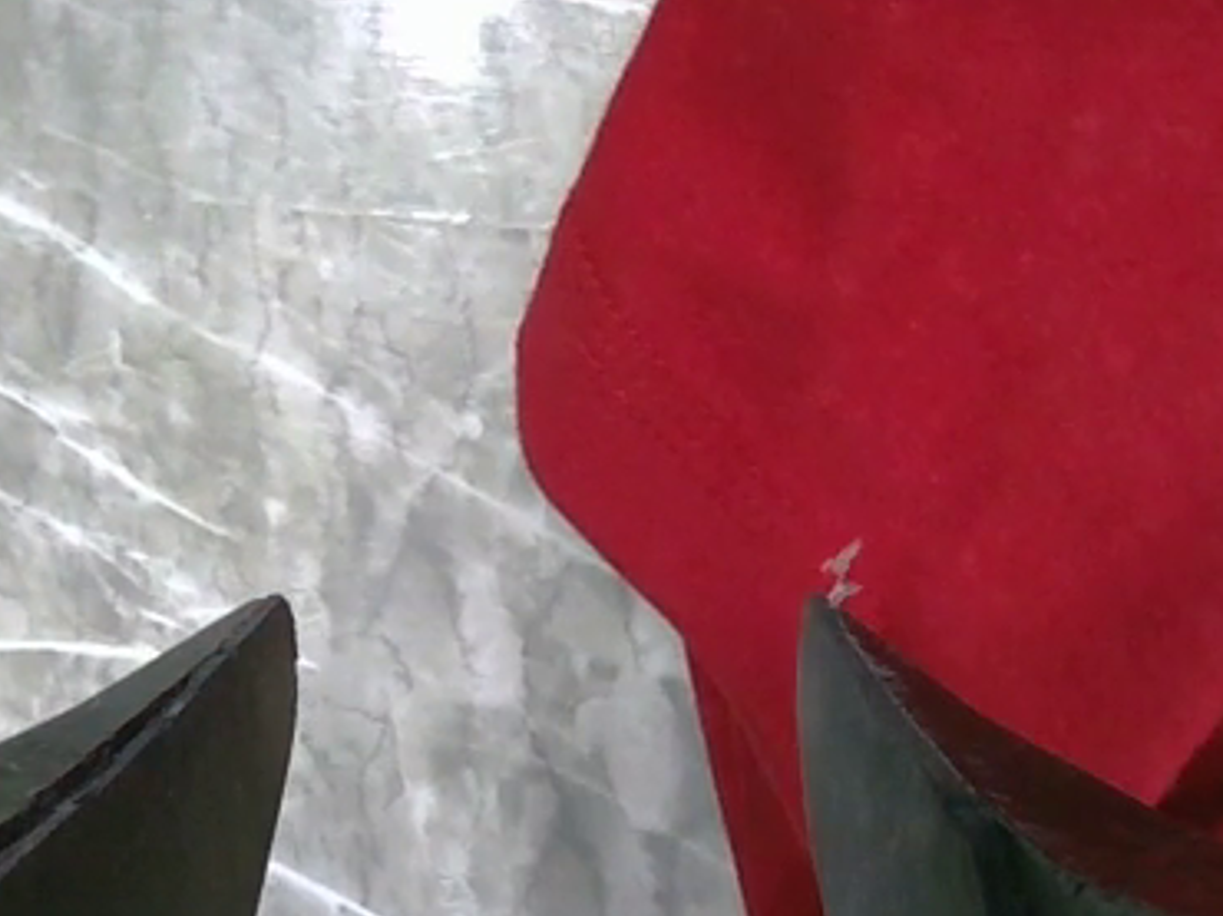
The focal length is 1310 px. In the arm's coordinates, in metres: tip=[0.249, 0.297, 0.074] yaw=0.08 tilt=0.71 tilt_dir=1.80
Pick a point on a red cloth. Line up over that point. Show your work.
Red cloth: at (1082, 249)
Where the gripper would land: (591, 544)
Offset right in the picture ≈ 0.065 m
Offset up in the picture ≈ 0.044 m
Picture right, in the arm's axes = (cos(yaw), sin(yaw)) = (cos(0.08), sin(0.08)) = (0.997, 0.080)
Picture up, in the arm's axes = (-sin(yaw), cos(yaw)) = (-0.080, 0.997)
Move = offset right × picture right + offset up × picture up = 0.065 × (0.997, 0.080) + 0.044 × (-0.080, 0.997) = (0.061, 0.049) m
New position = tip + move = (0.249, 0.297) + (0.061, 0.049) = (0.310, 0.346) m
Distance to move = √(0.061² + 0.049²) = 0.078 m
Already lined up (within 0.02 m)? 0.078 ≥ 0.02, so no
